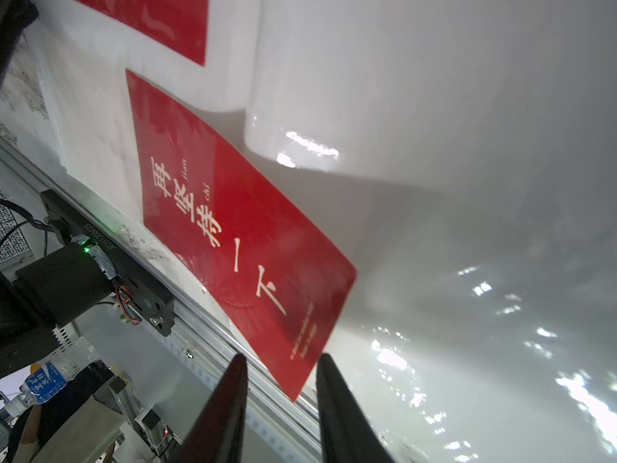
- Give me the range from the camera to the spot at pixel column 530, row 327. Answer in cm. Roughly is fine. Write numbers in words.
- Nine centimetres.
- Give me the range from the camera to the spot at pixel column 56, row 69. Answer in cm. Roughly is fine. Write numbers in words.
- Fourteen centimetres.
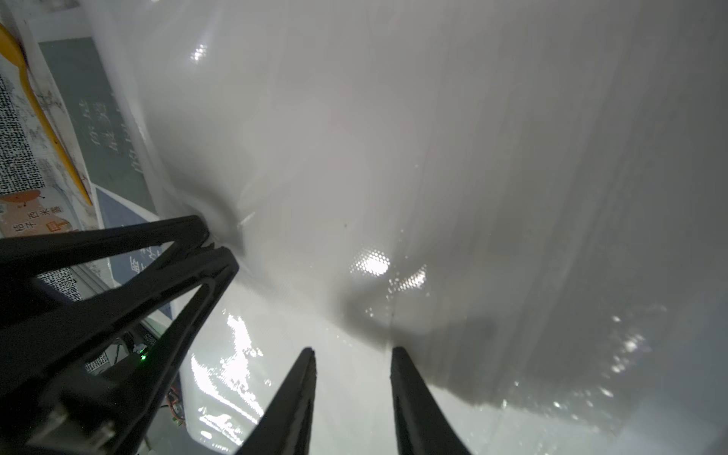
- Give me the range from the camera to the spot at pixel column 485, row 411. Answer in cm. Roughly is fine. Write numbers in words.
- Ten centimetres.
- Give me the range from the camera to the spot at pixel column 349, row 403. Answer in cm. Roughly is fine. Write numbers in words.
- Fourteen centimetres.
